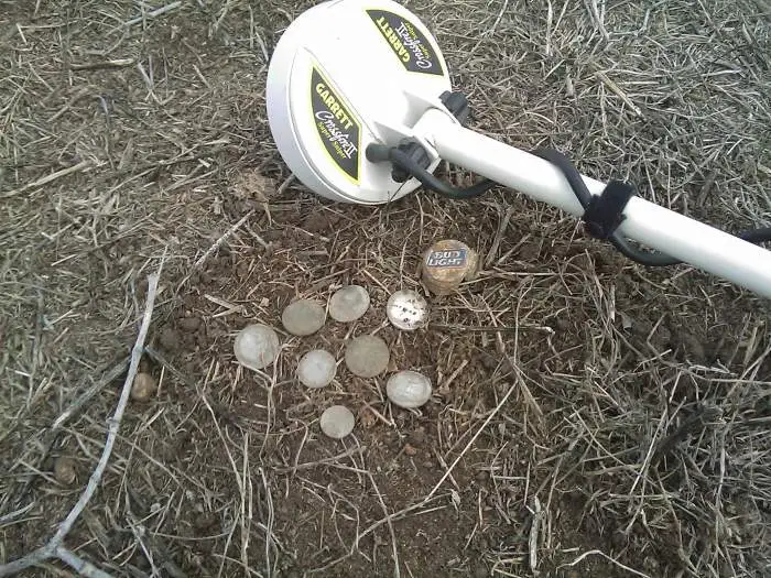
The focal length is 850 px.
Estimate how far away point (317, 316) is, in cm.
49.1
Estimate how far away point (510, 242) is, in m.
0.506
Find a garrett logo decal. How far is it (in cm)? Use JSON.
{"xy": [336, 126], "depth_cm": 48.0}
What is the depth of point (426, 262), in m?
0.495
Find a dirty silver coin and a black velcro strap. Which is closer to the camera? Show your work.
Dirty silver coin: pixel (409, 389), depth ≈ 47.4 cm
Black velcro strap: pixel (608, 209), depth ≈ 42.5 cm
Comparison: 42.5 < 47.4
Answer: black velcro strap
